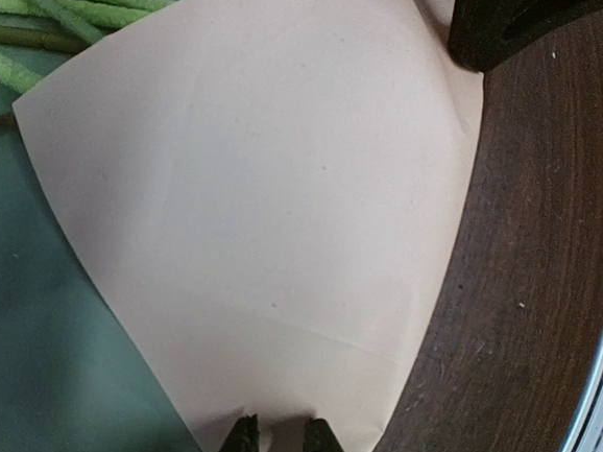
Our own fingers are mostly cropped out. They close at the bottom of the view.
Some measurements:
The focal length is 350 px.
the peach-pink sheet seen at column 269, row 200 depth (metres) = 0.090
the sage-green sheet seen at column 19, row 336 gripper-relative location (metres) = 0.077 left, 0.030 up, 0.001 forward
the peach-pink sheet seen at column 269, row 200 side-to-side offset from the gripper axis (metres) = 0.003 left
